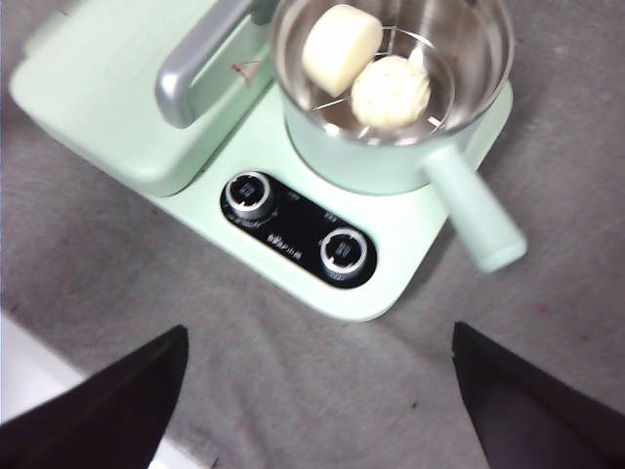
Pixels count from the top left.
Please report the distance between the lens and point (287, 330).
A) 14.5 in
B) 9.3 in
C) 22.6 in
A)
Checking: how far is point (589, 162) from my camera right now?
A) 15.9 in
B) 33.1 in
A)
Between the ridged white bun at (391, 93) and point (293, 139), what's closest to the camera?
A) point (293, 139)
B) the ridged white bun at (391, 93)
B)
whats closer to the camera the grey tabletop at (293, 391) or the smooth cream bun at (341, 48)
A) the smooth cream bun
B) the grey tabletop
A)
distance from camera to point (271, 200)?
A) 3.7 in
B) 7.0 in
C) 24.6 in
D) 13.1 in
D)
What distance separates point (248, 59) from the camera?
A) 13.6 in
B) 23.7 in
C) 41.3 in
A)
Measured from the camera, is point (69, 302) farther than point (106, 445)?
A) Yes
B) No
A)
